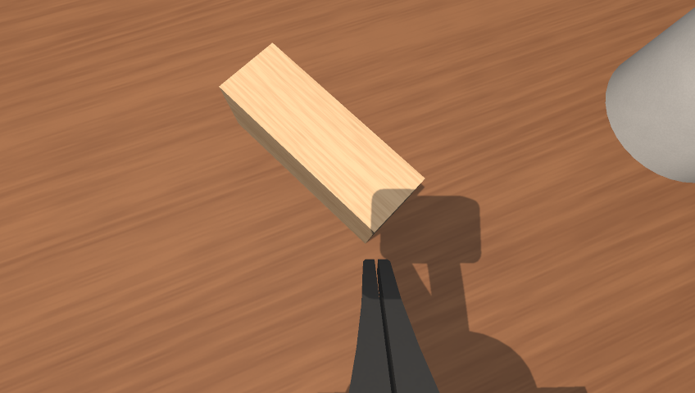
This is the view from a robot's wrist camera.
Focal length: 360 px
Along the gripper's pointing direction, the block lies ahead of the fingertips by 2.6 inches.
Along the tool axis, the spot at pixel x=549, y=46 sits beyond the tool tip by 6.1 inches.
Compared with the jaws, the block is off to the left.
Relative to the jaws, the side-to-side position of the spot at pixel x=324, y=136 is 0.7 inches to the left.
